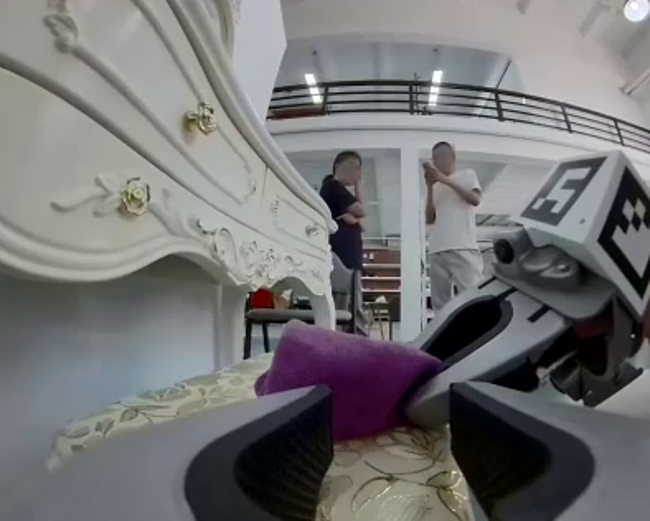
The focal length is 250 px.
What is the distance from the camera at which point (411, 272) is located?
272.4 centimetres

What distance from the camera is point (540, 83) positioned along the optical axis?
2.576 m

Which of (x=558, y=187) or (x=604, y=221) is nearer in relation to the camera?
(x=604, y=221)

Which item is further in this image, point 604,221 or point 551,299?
point 551,299

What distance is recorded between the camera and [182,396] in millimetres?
179

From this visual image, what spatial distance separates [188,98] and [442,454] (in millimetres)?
340

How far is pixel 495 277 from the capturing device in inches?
6.10

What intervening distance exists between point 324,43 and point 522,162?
12.208 ft

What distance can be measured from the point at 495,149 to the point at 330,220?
10.082ft

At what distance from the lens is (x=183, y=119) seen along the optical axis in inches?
8.42

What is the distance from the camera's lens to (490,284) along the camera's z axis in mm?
152

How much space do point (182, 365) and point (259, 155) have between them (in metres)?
0.708

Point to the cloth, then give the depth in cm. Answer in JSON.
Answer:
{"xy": [342, 368], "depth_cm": 11.8}

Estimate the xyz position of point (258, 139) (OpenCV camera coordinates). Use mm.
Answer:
(-107, -182, 368)

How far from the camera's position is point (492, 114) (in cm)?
284.7

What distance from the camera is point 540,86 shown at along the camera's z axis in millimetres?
2587

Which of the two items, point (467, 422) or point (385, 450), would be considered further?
point (385, 450)

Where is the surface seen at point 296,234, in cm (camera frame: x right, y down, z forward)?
(-6.4, -5.6, 55.6)
